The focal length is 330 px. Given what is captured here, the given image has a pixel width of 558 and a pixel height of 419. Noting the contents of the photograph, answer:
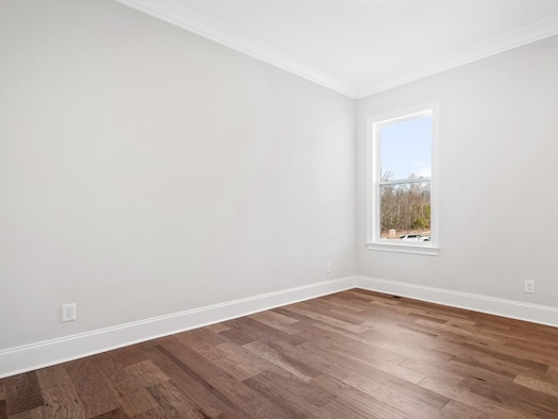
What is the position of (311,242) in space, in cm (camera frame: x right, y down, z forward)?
(42, 41, 407)

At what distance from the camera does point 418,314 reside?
3.30 m

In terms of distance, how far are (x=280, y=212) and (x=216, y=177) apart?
881 millimetres

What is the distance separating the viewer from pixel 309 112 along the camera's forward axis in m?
4.07

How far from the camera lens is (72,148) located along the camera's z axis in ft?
8.07

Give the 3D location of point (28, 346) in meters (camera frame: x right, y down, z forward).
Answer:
(-1.65, 0.90, 2.29)

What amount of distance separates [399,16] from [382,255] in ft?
8.93

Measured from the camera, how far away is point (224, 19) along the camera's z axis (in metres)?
3.06

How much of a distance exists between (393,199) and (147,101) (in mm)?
3105

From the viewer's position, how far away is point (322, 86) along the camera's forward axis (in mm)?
4210

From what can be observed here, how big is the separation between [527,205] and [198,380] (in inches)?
127

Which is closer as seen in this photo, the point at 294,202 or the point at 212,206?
the point at 212,206

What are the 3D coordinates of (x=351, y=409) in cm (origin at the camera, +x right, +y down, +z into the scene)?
(38, 105, 171)

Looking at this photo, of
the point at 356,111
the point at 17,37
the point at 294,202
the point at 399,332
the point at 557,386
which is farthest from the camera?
the point at 356,111

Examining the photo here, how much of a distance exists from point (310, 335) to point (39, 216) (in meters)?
2.19

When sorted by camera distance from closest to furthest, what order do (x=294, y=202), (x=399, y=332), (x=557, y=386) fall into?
(x=557, y=386) → (x=399, y=332) → (x=294, y=202)

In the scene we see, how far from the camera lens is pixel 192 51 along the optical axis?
10.0ft

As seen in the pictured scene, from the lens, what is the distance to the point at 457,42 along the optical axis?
3273mm

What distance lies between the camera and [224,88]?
10.7ft

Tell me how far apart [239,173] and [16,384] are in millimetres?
2244

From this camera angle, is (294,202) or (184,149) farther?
(294,202)

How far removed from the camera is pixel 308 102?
406 cm

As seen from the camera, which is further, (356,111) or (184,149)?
(356,111)
